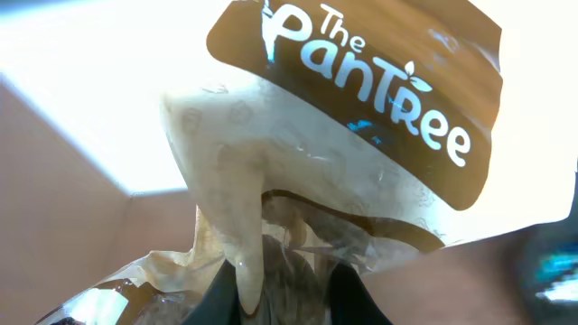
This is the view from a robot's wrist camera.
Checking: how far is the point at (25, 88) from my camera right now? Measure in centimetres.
42.6 centimetres
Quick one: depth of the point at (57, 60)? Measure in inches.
15.7 inches
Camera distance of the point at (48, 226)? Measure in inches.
17.4 inches
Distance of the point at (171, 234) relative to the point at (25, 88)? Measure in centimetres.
32.8 centimetres
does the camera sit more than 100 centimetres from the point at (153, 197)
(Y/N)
N
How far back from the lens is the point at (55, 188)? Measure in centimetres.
45.9 centimetres
